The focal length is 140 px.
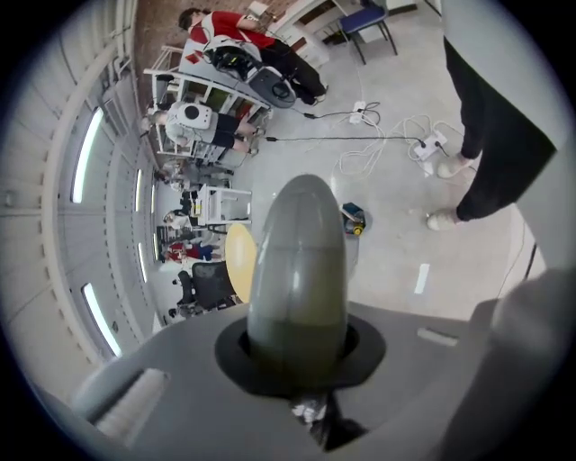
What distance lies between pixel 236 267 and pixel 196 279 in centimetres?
74.1

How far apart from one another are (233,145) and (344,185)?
1.75 metres

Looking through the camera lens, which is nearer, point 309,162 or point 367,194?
point 367,194

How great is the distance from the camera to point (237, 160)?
2734mm

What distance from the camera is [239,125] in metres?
1.69

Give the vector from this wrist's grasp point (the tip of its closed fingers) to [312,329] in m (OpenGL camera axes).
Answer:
(0.002, 0.009, 0.059)

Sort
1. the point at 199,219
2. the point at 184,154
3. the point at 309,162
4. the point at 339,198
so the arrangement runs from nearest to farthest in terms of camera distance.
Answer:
the point at 339,198 → the point at 309,162 → the point at 199,219 → the point at 184,154

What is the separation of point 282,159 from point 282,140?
0.940 ft

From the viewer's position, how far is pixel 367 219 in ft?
3.11

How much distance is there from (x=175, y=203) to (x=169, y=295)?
12.342 feet

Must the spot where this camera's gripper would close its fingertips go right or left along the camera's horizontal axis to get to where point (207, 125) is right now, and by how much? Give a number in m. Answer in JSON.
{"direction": "left", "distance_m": 0.991}

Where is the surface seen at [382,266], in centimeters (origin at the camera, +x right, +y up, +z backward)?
(67.9, -28.3, -86.4)

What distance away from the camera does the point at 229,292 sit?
1.37 metres

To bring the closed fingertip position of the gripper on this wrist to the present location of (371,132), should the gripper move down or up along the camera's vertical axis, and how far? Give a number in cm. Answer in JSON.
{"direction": "up", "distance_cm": 81.7}

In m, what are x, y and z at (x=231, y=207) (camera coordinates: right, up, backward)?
(-1.311, 0.479, -2.920)

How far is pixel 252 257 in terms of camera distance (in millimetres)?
784

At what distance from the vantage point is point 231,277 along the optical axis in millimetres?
1088

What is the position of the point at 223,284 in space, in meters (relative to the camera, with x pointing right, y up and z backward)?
(-0.747, -0.631, -1.388)

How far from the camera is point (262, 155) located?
1976 mm

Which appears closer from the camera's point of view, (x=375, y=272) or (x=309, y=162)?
(x=375, y=272)

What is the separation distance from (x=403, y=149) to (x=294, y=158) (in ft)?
3.61

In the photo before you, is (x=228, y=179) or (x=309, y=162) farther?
(x=228, y=179)

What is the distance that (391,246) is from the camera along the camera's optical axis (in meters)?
0.82

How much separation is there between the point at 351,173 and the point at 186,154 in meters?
4.13

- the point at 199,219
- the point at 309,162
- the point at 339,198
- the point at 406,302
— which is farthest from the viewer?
the point at 199,219

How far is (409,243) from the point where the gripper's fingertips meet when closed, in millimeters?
1009

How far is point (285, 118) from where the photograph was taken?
1549 mm
